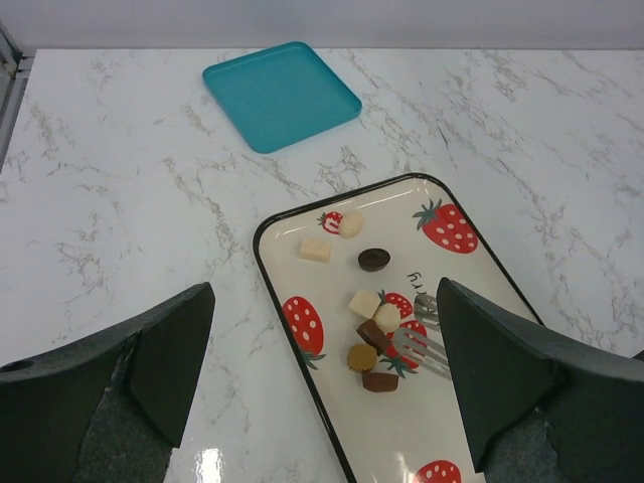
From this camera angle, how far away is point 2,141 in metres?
0.509

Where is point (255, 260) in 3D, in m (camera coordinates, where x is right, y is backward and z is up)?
(-0.083, -0.453, -0.020)

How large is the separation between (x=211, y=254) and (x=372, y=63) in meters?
0.426

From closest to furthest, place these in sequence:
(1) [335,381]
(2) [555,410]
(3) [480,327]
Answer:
(2) [555,410], (3) [480,327], (1) [335,381]

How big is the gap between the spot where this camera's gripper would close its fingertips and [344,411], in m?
0.273

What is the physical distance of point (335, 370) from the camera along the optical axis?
39.8 centimetres

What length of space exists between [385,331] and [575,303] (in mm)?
244

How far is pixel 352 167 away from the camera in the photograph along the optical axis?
1.763 ft

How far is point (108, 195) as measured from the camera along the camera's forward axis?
1.555 feet

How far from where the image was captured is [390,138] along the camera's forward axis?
1.880 ft

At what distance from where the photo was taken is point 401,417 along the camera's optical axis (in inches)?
15.12

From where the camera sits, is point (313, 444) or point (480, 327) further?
point (313, 444)

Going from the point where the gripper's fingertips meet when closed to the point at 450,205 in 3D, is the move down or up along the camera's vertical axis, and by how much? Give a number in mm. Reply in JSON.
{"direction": "up", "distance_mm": 66}

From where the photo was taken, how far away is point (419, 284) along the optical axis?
0.458 metres

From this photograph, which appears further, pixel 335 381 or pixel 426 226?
pixel 426 226

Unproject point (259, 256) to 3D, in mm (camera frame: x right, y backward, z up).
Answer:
(-77, -441, -15)

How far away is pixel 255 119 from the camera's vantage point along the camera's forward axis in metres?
0.559

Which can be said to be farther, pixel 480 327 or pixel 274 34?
pixel 274 34

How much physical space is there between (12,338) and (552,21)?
93.0 centimetres

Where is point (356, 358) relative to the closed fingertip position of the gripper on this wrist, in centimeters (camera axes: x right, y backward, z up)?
(3.0, -24.0, -9.6)

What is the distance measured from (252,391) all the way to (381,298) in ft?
0.556

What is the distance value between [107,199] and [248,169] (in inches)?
6.81

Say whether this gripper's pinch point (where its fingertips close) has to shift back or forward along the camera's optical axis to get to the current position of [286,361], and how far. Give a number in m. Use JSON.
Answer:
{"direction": "forward", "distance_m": 0.252}

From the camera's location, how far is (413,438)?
37.6cm

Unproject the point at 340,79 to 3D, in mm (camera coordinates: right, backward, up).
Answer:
(20, -608, 252)

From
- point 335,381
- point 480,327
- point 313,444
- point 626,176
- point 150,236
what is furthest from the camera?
point 626,176

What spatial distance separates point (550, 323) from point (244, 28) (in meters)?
0.609
